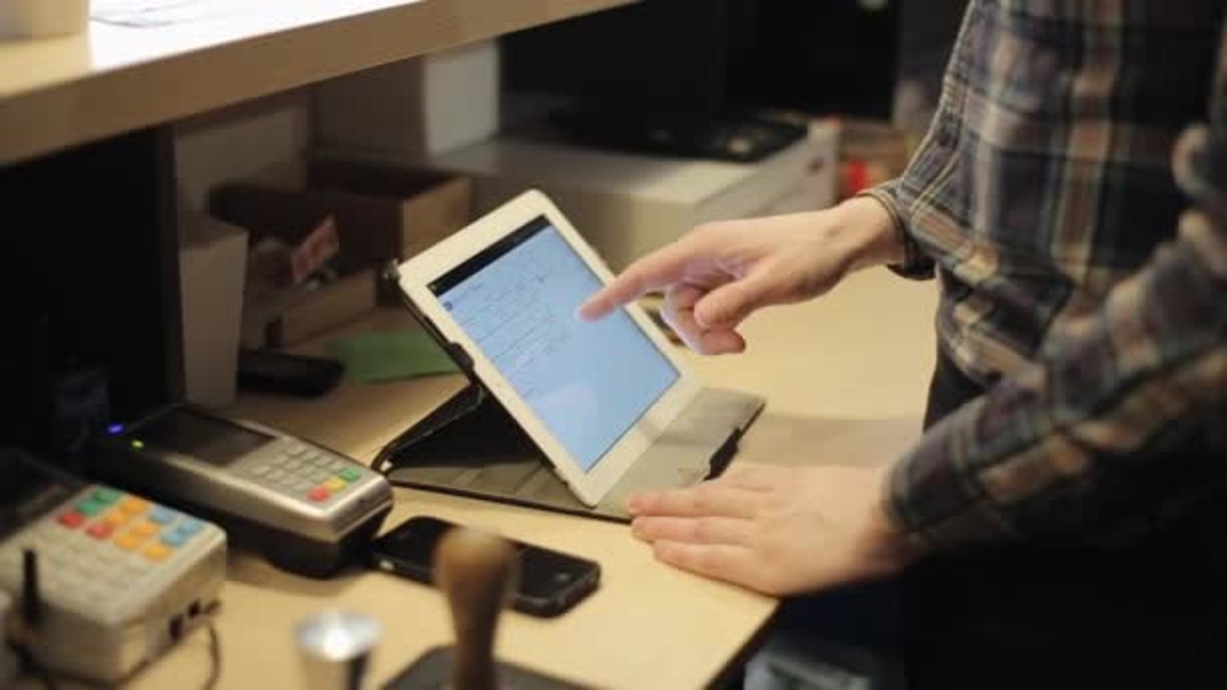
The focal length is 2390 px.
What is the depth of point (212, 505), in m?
1.397
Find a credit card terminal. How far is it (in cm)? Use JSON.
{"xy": [251, 485], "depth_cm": 139.0}
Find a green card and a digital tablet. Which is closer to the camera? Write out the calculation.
Green card: at (390, 356), depth ≈ 171.3 cm
Digital tablet: at (549, 346), depth ≈ 153.1 cm
Comparison: 153.1 < 171.3
Closer: digital tablet
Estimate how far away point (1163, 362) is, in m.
1.224
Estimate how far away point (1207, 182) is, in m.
1.224
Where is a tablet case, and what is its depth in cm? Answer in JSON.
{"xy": [525, 471], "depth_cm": 151.0}
